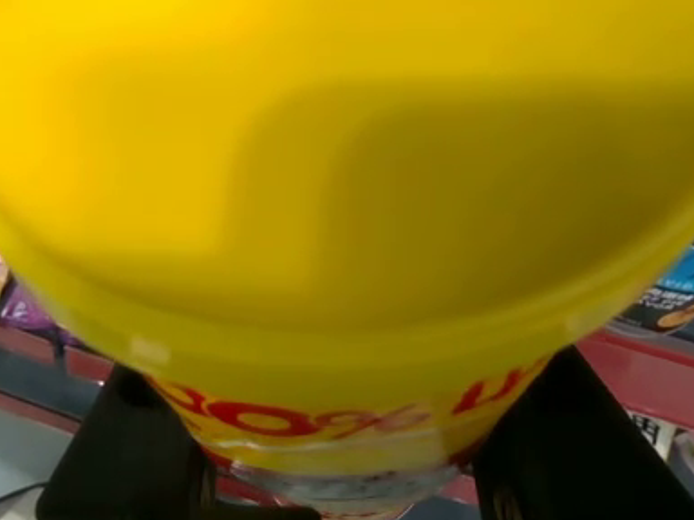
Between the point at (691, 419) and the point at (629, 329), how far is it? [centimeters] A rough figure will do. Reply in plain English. The distance from the point at (629, 329) to the point at (691, 419) is 6 cm.
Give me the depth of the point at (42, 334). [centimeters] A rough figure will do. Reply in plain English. The camera sees the point at (42, 334) at a depth of 67 cm.
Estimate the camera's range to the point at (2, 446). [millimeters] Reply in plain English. The camera is separated from the point at (2, 446) by 1071 mm.
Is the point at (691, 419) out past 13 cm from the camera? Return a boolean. true
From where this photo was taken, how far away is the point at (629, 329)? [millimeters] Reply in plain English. The camera is separated from the point at (629, 329) by 270 mm.
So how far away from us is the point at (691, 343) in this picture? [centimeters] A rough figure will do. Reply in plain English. From the lens, the point at (691, 343) is about 27 cm away.
